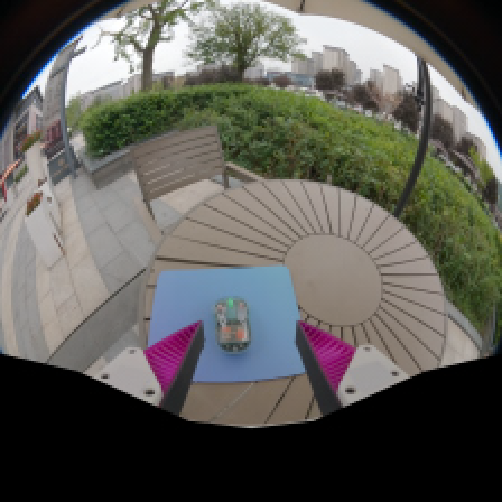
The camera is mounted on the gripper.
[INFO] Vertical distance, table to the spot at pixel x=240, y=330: 33 mm
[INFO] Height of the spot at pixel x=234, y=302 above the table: 31 mm
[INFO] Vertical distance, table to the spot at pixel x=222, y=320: 33 mm
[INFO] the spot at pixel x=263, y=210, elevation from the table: 0 mm
